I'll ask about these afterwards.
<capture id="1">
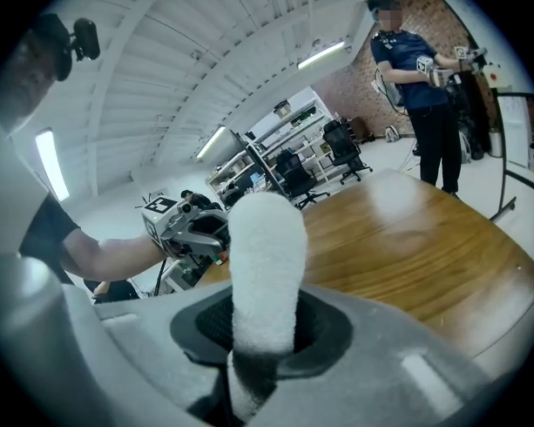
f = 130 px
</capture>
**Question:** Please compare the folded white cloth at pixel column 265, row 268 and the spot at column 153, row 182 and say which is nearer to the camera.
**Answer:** The folded white cloth at pixel column 265, row 268.

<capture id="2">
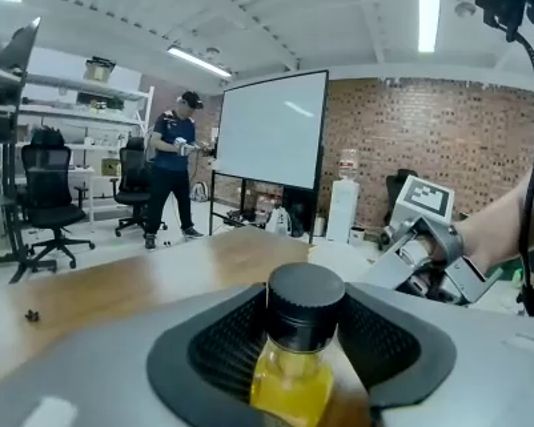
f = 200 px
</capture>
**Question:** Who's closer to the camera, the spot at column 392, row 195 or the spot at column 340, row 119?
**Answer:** The spot at column 392, row 195.

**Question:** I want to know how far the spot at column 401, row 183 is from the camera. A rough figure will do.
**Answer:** Roughly 2.1 m.

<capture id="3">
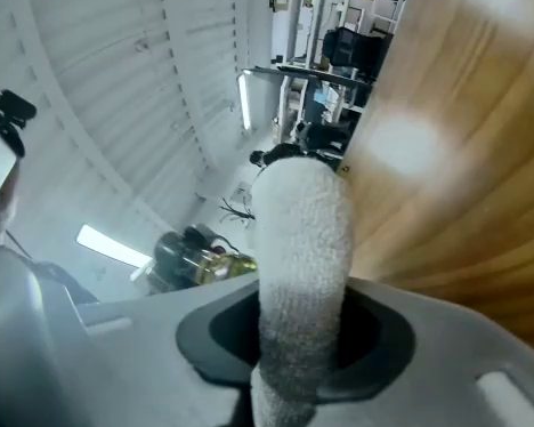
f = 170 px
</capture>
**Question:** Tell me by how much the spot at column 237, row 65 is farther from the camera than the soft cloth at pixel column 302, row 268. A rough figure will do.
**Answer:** Roughly 2.7 m.

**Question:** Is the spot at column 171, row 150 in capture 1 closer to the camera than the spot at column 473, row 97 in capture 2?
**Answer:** No.

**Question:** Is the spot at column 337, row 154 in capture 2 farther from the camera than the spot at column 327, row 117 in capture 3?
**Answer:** Yes.

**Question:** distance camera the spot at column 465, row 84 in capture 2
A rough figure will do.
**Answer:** Roughly 1.6 m.

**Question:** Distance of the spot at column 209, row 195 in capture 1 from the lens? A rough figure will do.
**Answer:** Roughly 3.8 m.

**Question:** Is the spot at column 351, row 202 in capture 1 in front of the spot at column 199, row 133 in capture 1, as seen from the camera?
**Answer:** Yes.

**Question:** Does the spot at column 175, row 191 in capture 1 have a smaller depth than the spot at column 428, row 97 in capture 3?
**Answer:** No.

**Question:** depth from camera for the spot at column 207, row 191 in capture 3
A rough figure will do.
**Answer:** Roughly 3.4 m.

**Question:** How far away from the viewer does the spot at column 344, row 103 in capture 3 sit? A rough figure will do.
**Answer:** Roughly 1.8 m.

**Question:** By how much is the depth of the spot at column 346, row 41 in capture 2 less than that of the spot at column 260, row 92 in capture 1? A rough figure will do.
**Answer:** 0.5 m.

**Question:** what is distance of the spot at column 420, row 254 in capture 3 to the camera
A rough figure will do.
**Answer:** Roughly 0.1 m.

